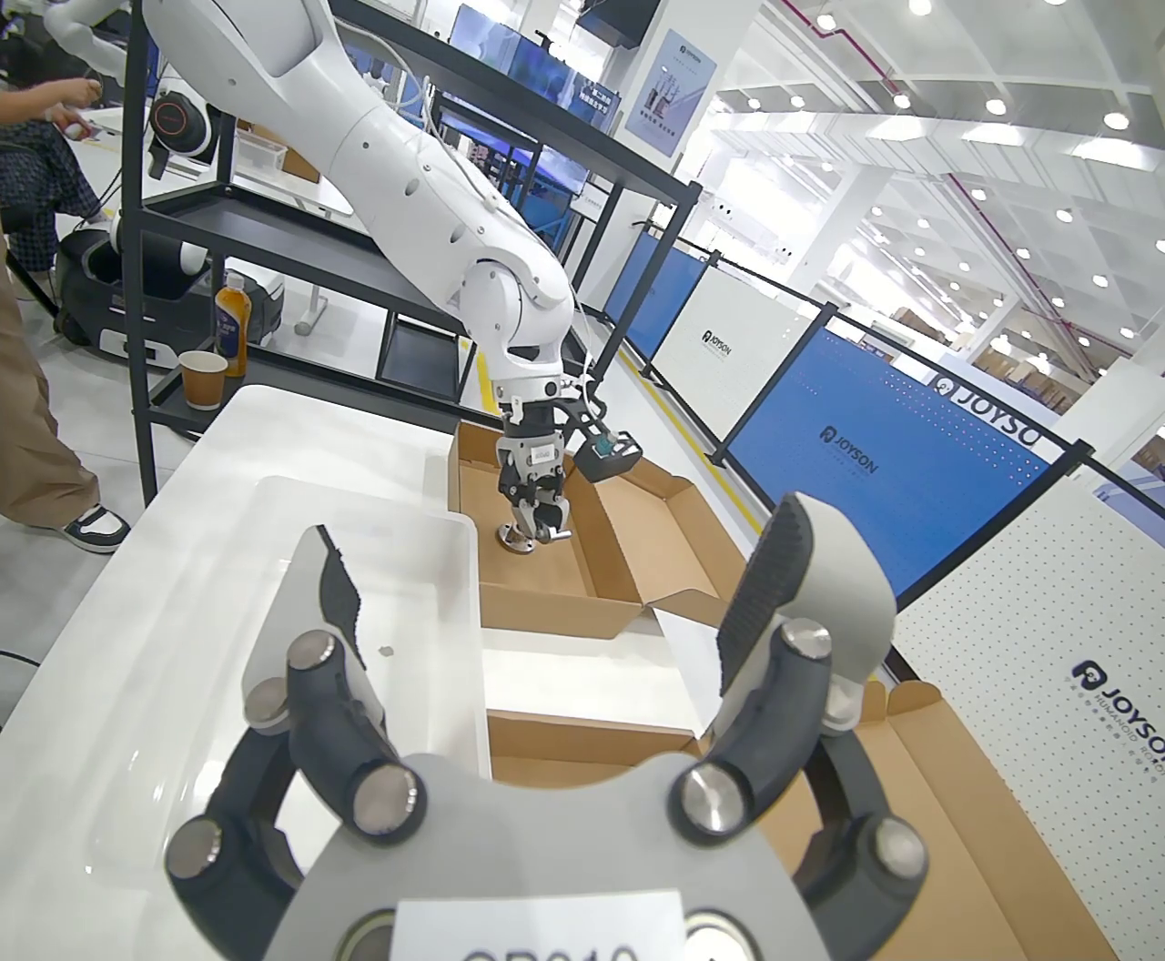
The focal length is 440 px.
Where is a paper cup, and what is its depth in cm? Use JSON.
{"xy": [204, 371], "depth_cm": 69.3}
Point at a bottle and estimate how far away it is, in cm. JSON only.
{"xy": [232, 305], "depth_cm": 73.6}
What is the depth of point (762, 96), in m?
4.610
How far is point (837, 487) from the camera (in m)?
2.107
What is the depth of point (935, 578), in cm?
170.2
